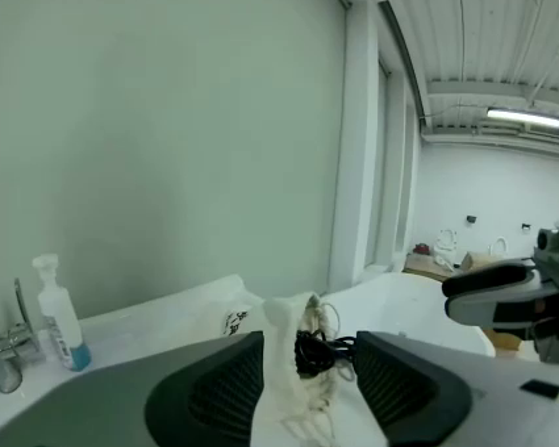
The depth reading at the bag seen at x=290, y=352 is 19.7 cm.
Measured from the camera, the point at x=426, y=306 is 119.5 cm away.
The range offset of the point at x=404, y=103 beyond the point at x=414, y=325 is 56.7 cm.
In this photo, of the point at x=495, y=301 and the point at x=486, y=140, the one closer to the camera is the point at x=495, y=301.
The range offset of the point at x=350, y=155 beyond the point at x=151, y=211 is 66.4 cm.
